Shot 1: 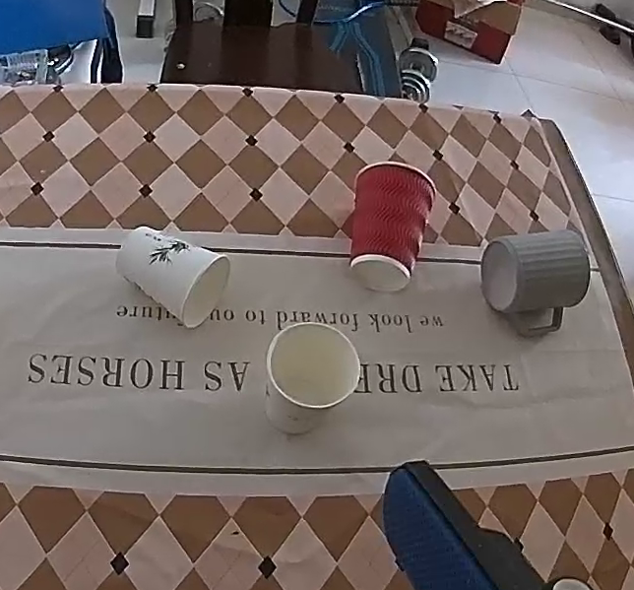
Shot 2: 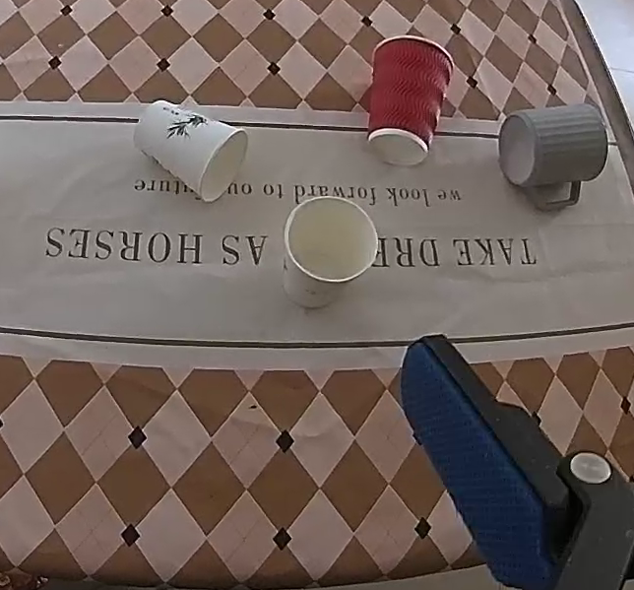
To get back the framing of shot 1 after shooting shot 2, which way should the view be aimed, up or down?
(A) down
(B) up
(B)
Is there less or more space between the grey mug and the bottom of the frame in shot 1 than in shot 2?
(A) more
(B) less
(B)
